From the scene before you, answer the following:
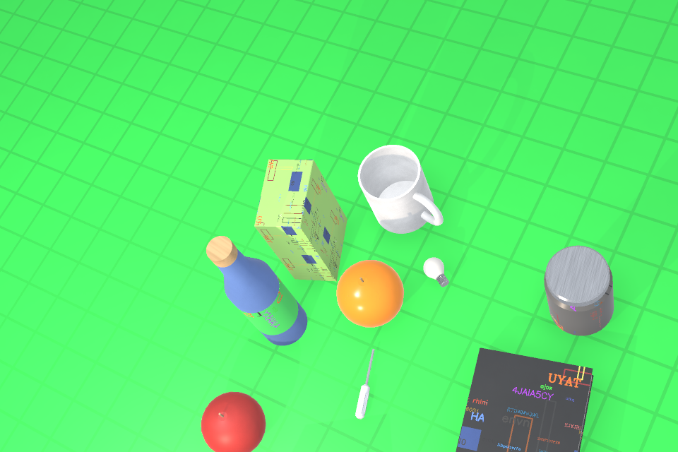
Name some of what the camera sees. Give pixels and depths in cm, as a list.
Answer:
- jar (579, 290): 105.5 cm
- bulb (436, 270): 120.0 cm

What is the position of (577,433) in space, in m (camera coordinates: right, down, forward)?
(0.261, 0.228, 1.065)

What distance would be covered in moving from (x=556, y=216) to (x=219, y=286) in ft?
1.467

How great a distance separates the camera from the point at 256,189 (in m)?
1.350

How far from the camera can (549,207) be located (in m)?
1.222

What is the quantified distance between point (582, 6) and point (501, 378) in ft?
1.802

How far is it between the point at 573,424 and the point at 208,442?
420 mm

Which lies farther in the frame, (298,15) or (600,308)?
(298,15)

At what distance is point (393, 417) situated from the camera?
1.155 metres

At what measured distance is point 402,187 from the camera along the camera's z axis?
128.6 centimetres

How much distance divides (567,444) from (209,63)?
2.546 feet

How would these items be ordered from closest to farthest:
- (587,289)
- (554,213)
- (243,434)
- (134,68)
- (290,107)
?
(587,289)
(243,434)
(554,213)
(290,107)
(134,68)

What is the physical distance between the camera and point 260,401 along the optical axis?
1209mm

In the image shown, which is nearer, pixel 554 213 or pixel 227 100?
pixel 554 213

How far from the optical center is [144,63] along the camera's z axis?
1.509 meters

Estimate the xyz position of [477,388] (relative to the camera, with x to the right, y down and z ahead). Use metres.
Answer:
(0.159, 0.186, 1.117)

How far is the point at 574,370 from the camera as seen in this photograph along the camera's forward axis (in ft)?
3.597

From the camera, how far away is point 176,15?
1536 millimetres
